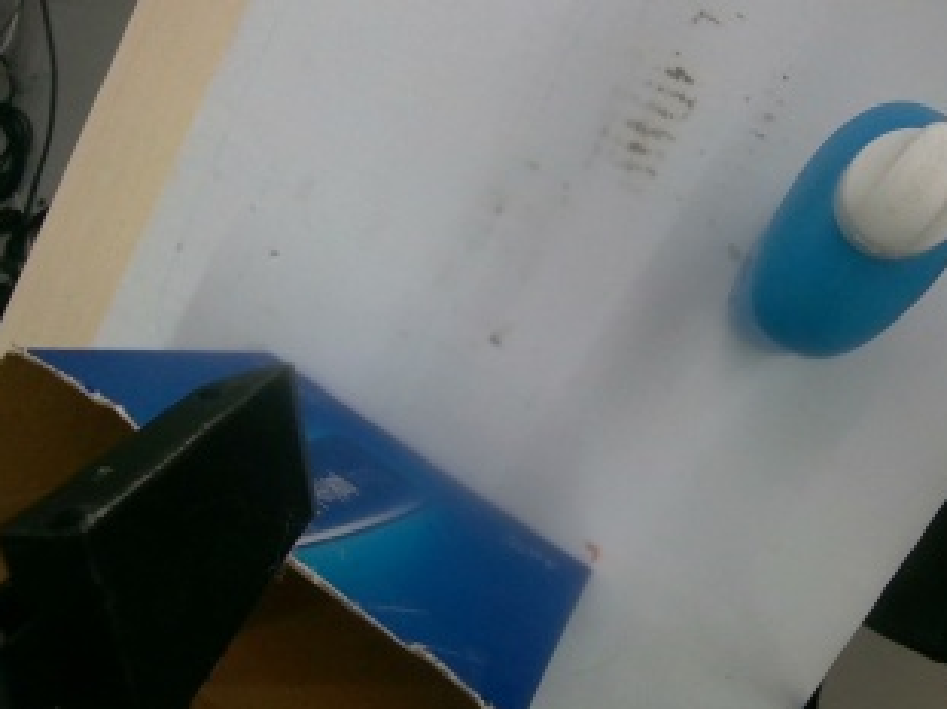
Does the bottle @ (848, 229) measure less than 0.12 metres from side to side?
Yep.

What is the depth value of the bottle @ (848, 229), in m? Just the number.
0.183

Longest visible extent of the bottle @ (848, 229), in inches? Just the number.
3.3

